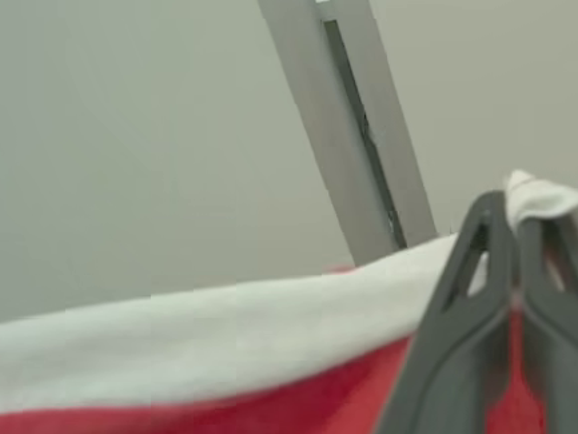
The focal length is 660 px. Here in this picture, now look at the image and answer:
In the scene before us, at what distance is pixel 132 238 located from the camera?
669mm

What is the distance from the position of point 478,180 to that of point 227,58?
224 millimetres

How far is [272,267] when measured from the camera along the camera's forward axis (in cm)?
62.9

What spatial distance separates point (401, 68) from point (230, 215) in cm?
20.9

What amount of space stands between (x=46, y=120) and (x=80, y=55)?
0.074 metres

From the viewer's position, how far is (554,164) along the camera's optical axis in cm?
48.4

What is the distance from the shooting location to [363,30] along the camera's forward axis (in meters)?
0.500

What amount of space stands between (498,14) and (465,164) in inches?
4.92

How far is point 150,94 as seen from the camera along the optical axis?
594mm

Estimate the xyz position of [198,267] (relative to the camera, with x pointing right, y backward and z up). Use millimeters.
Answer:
(-78, -658, -45)

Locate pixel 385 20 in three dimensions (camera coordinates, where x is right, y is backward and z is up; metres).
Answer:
(0.069, -0.489, 0.148)

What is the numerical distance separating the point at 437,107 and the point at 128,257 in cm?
33.0

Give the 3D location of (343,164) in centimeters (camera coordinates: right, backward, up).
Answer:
(4.5, -56.0, 4.3)

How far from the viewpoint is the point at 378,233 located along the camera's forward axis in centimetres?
57.7

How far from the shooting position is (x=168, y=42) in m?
0.566

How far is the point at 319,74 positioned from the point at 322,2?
57mm

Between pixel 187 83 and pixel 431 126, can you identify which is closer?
pixel 431 126

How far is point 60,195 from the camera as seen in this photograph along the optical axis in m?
0.675

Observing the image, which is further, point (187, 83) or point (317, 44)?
point (187, 83)

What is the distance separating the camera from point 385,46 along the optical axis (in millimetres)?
498
